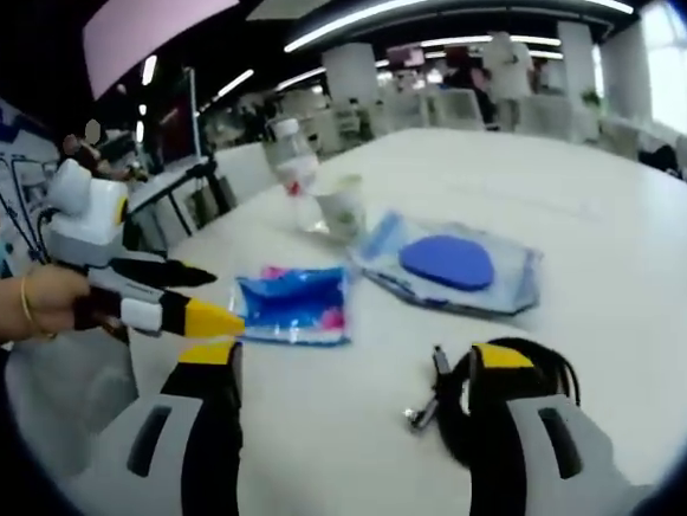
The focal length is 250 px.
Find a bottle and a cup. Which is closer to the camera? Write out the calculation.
Bottle: pixel (293, 161), depth ≈ 34.4 cm
Cup: pixel (337, 197), depth ≈ 30.3 cm
Depths: 30.3 < 34.4
Closer: cup
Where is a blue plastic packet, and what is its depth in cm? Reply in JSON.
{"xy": [290, 305], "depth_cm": 25.1}
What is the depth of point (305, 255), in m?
0.349
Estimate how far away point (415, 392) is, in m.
0.159
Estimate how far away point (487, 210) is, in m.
0.350
